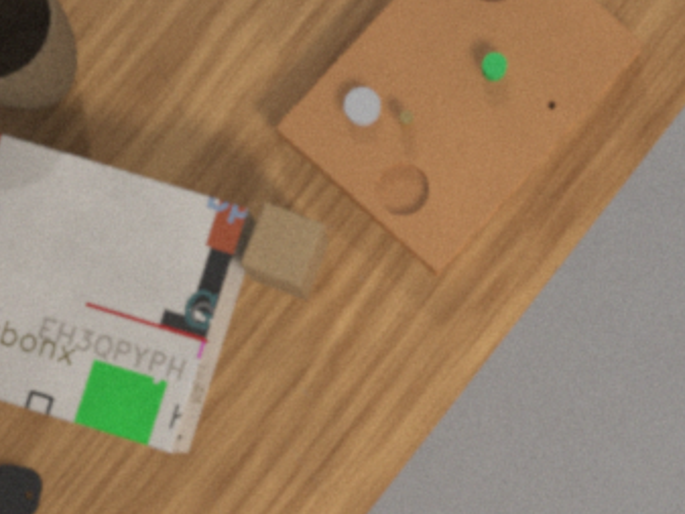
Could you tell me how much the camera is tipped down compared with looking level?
82 deg.
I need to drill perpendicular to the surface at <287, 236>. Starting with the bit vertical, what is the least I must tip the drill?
0 deg.
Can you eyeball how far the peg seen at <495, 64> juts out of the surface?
0.01 m.
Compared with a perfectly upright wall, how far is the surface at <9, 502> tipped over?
90 deg.
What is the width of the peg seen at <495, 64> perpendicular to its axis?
0.01 m.
